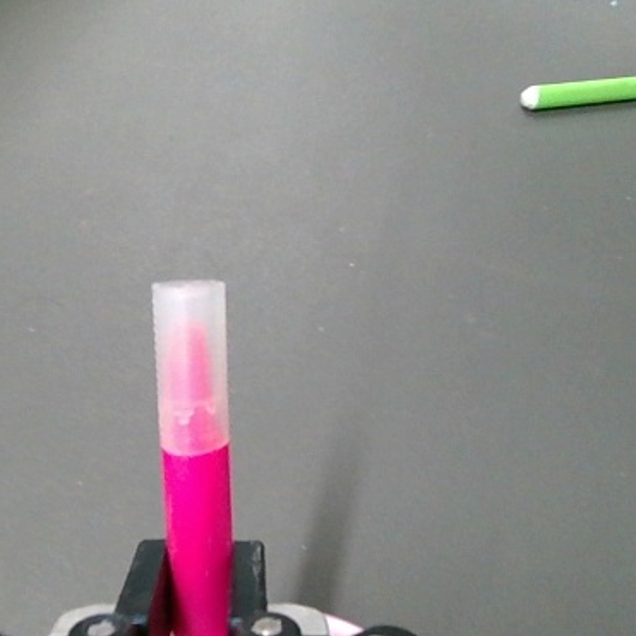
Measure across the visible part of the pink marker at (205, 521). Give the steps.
Physical size: about 1.4 cm
Edge pixels: (166, 523), (229, 521)
Size in the image = sqrt((229 - 166)^2 + (523 - 521)^2) = 63 px
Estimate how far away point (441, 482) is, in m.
0.302
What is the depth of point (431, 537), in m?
0.286
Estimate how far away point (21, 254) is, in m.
0.369
